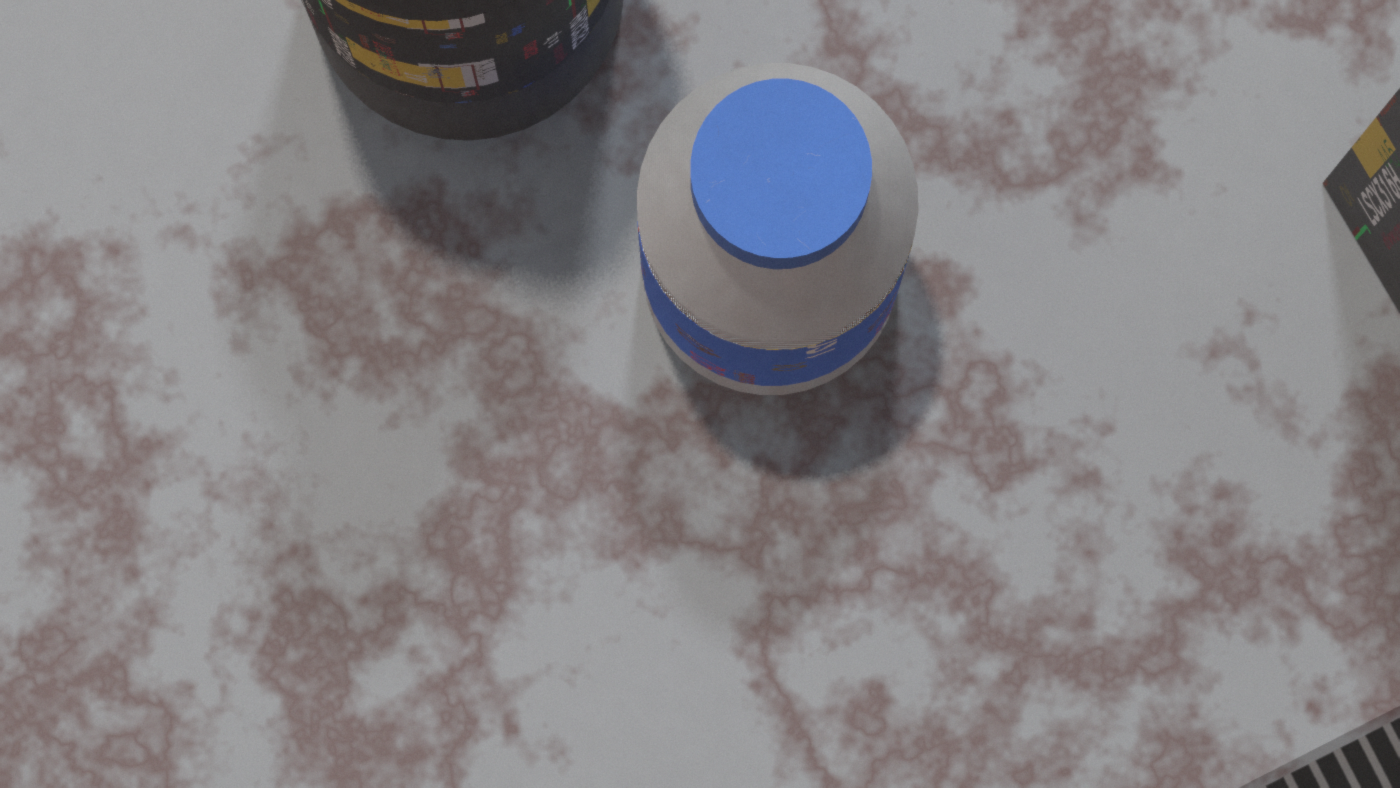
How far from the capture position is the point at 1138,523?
2.883 feet

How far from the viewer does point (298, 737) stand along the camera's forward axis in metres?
0.874

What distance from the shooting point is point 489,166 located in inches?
34.91

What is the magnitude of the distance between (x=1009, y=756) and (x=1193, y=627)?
1.66 inches

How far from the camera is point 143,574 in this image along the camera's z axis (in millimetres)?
877

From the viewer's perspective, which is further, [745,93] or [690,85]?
[690,85]

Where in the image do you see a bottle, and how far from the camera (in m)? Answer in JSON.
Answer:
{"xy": [774, 226], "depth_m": 0.771}

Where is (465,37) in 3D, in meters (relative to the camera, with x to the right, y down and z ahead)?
(-0.039, -0.060, 0.789)

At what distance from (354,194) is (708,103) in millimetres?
110

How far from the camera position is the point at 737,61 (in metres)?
0.889

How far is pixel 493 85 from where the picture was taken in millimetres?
836

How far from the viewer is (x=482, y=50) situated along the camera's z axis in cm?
80.3

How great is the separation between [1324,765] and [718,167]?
2.799 feet

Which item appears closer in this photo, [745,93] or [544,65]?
[745,93]

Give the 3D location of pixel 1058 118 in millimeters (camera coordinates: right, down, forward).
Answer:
(68, -52, 888)

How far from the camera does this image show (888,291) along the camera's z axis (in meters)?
0.812
